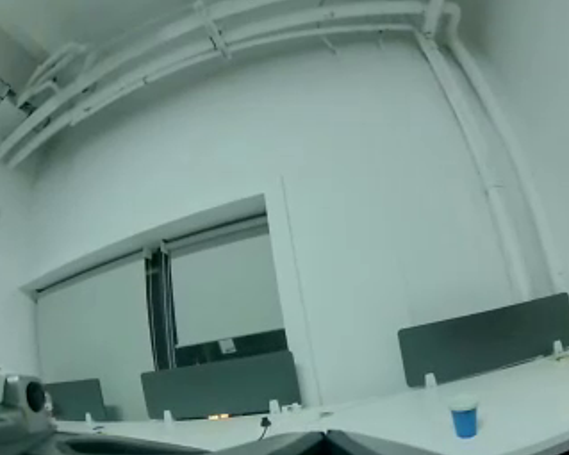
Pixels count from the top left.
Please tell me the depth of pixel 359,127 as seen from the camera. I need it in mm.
1427 mm from the camera.
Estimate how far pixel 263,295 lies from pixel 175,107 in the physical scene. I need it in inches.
About 55.0 in apart.
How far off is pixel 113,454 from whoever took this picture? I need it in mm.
Pixel 113,454 sits about 116 mm away.
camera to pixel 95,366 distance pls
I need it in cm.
148.5 cm or so.
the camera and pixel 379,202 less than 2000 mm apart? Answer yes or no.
yes
